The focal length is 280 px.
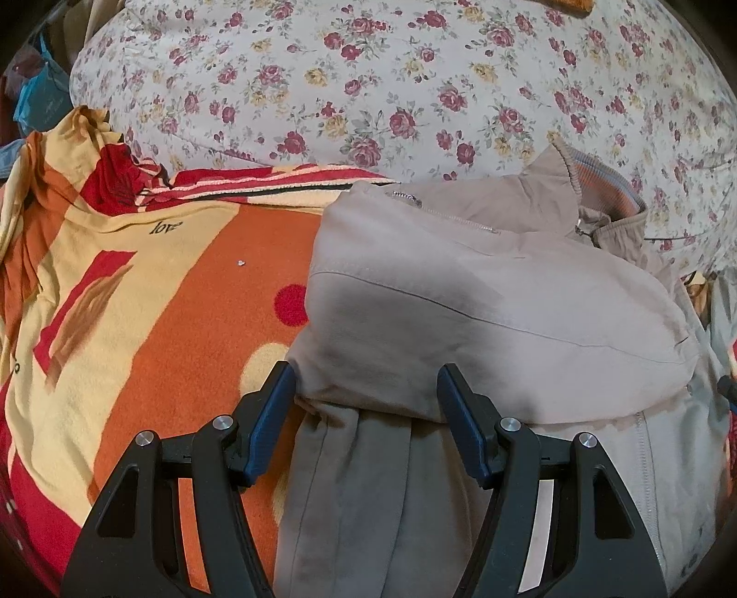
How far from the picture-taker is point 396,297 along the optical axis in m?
0.13

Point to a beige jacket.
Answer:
(484,295)

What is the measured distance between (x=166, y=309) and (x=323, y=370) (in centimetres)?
12.7

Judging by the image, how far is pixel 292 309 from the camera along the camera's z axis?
6.74 inches

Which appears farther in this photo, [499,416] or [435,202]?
[435,202]

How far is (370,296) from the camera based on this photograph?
0.426ft

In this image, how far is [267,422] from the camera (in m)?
0.08

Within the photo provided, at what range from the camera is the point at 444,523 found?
8.4 cm

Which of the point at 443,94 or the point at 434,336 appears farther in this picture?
the point at 443,94

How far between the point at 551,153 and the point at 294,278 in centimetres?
26.3

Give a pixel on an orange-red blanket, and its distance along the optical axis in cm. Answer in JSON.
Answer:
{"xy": [184, 276], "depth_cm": 18.1}

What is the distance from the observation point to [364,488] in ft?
0.31

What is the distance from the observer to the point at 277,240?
0.711 ft

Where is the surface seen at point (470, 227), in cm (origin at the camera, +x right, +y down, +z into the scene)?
(8.5, -6.0, 21.6)

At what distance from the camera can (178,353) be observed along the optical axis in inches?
5.54

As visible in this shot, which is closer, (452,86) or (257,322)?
(257,322)

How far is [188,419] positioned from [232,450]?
0.255 feet

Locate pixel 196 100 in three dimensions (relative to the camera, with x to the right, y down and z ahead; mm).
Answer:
(-207, -245, 236)

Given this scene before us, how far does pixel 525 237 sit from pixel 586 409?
150mm
